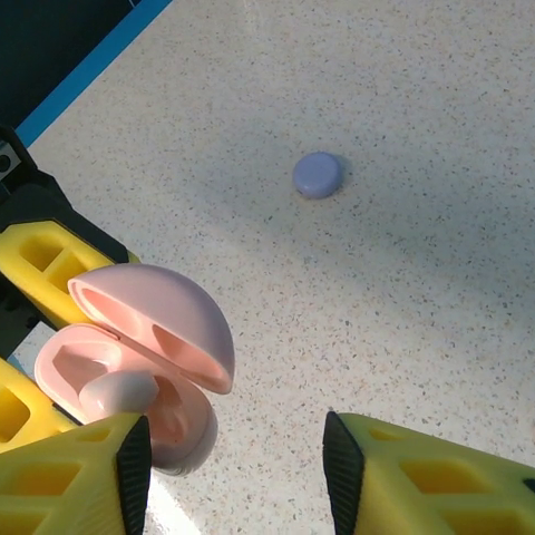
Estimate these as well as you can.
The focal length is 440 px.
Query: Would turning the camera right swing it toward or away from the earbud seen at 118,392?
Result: Away from
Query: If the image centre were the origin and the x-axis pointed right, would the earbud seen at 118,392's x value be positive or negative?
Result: Negative
